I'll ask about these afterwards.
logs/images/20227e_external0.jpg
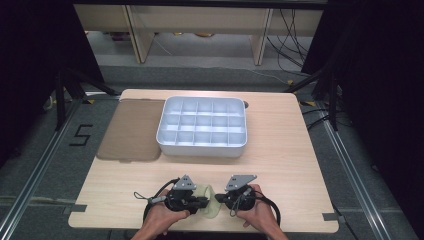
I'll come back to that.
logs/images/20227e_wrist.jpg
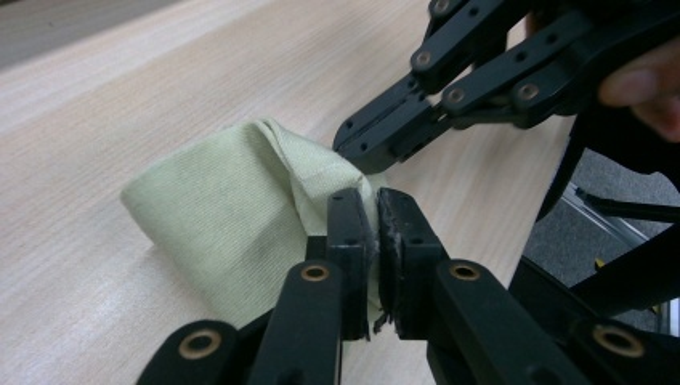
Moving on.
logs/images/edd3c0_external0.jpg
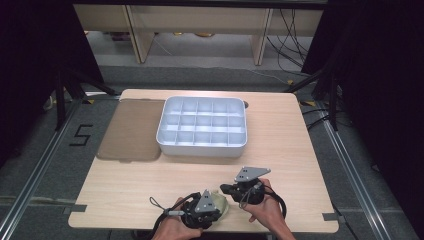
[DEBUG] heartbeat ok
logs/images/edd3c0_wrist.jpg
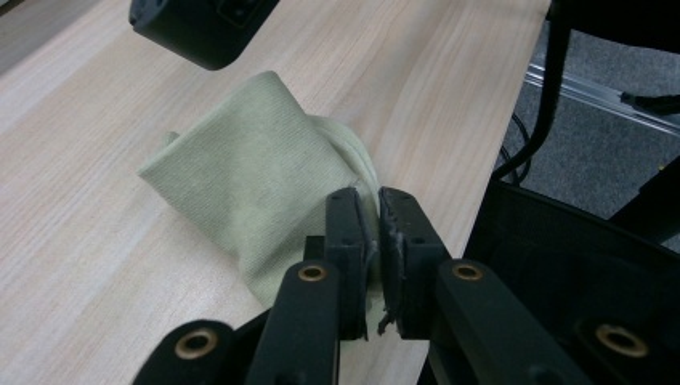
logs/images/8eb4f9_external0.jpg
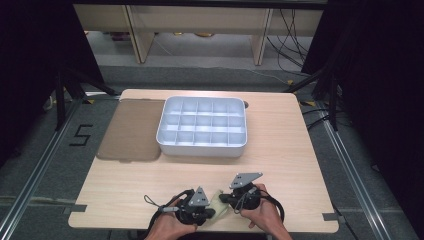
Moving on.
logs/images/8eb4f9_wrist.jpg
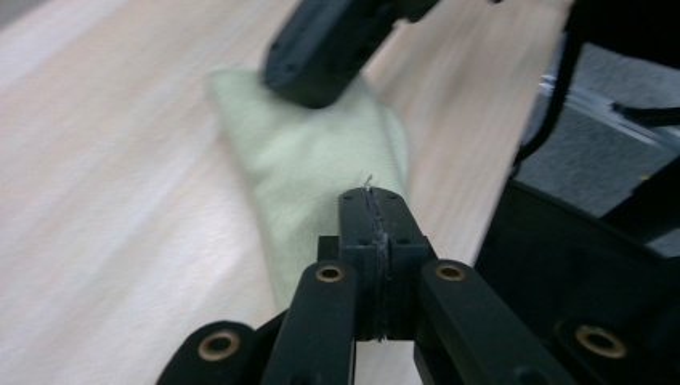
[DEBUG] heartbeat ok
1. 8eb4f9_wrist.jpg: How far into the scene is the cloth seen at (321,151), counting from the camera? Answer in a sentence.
In camera coordinates, the cloth seen at (321,151) has a depth of 4.3 inches.
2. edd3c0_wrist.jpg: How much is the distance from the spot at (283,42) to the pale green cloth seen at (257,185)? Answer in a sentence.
The straight-line distance between the spot at (283,42) and the pale green cloth seen at (257,185) is 4.3 inches.
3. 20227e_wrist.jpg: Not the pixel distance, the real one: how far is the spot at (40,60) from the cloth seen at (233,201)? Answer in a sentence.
From the spot at (40,60) to the cloth seen at (233,201) it is 4.8 inches.
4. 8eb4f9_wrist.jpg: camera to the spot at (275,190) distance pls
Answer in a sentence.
Seen from the camera, the spot at (275,190) lies at a depth of 4.2 inches.
